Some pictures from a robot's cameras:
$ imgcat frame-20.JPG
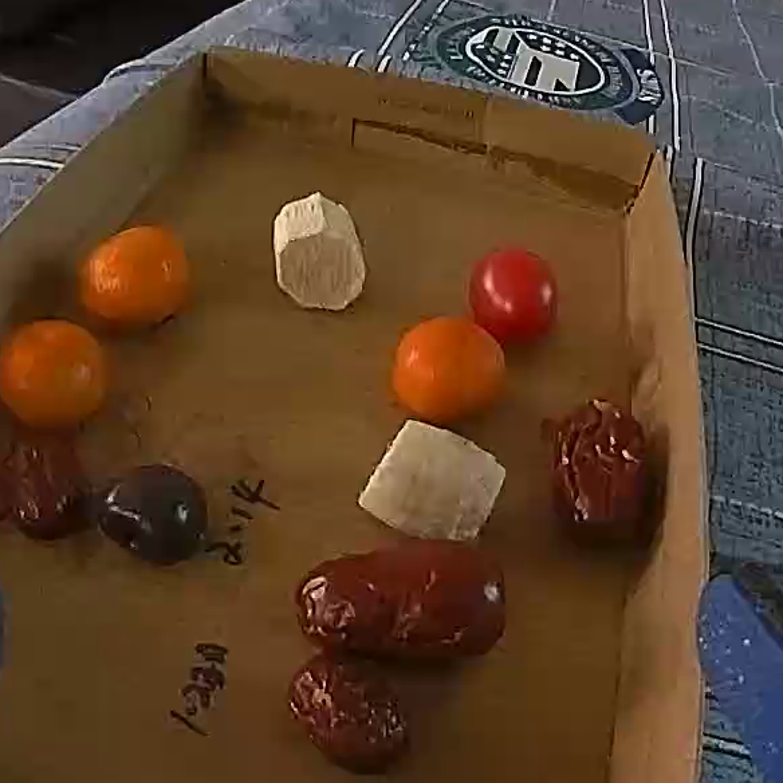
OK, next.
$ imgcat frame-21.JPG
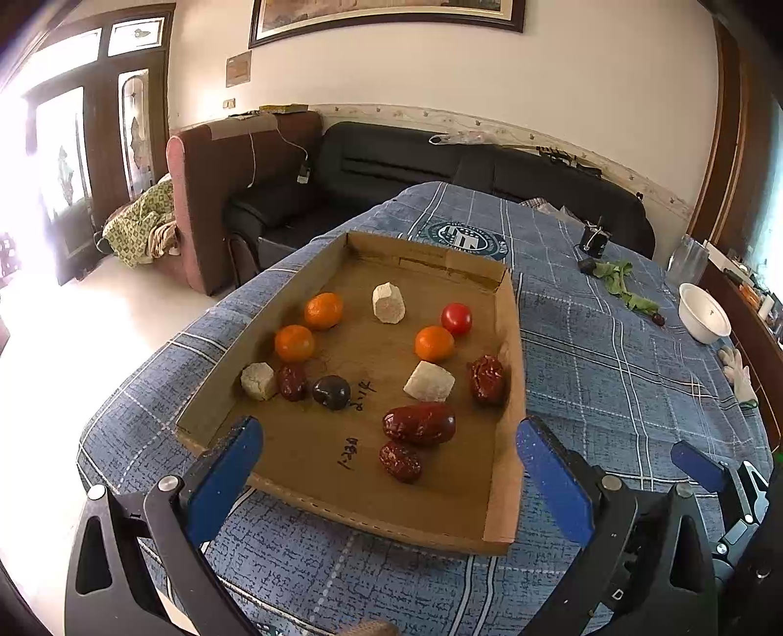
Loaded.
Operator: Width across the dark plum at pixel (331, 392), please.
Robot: 27 mm
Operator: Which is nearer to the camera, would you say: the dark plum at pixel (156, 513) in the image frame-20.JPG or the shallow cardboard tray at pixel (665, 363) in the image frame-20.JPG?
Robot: The dark plum
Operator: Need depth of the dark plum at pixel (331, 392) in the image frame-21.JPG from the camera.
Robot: 201 mm
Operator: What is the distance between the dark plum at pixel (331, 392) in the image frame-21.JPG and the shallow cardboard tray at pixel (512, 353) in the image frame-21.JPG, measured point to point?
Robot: 149 mm
